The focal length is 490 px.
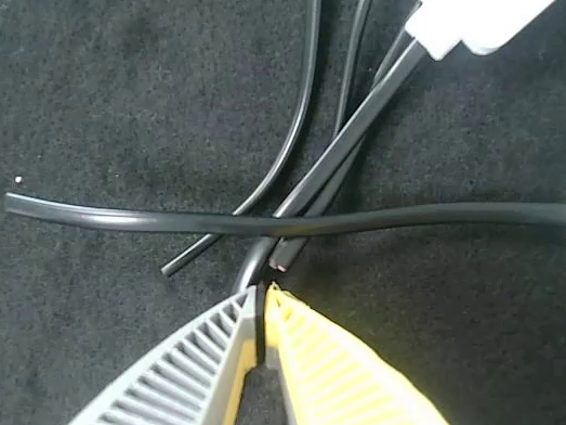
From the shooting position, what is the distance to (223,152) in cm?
14.3

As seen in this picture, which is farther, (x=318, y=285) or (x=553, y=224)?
(x=318, y=285)

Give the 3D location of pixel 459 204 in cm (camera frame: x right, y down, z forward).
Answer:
(4.1, -0.2, 11.6)

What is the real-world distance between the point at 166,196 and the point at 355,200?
56 mm

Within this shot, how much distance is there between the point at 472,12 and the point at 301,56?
4.9cm

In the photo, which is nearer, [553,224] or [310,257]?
[553,224]

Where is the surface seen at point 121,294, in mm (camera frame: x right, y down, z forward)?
(-49, 25, 150)

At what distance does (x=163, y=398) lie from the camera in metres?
0.086

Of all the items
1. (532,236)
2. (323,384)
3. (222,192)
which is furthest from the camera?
(222,192)

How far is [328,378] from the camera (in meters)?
0.094

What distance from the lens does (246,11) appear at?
0.141 m

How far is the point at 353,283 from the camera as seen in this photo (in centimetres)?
13.2

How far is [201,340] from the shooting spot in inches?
4.05

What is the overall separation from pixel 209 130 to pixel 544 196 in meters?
0.090

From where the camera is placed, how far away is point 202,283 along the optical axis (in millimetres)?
144

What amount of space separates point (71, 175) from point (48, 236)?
0.84 inches

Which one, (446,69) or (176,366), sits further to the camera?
(446,69)

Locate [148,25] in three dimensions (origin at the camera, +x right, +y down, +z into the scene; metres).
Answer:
(-0.040, -0.056, 0.149)

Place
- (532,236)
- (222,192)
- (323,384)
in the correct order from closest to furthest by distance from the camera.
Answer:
(323,384), (532,236), (222,192)

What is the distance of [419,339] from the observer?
12.7 cm

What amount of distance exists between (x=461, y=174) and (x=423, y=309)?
0.036 m

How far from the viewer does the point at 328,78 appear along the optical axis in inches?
5.31

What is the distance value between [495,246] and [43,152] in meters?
0.137
